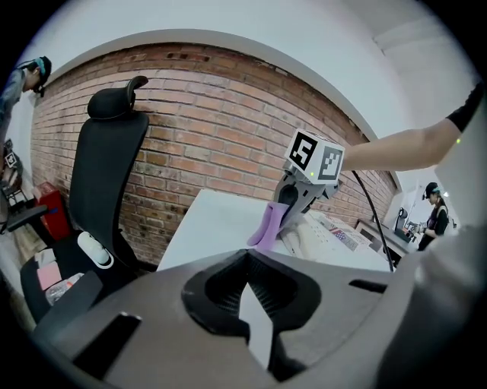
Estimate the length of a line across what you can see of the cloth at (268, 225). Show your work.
True span: about 4.3 cm
Endpoints: (261, 222), (279, 231)
Apparent span = sqrt((279 - 261)^2 + (231 - 222)^2) = 20 px
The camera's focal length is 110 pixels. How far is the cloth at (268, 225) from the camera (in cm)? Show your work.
Depth = focal length * true span / apparent span = 110 * 4.3 / 20 = 23.6 cm
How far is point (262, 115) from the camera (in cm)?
47.8
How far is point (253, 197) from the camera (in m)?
0.60
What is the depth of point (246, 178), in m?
0.56
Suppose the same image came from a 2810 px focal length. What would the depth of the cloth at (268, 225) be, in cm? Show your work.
Depth = focal length * true span / apparent span = 2810 * 4.3 / 20 = 604.1 cm
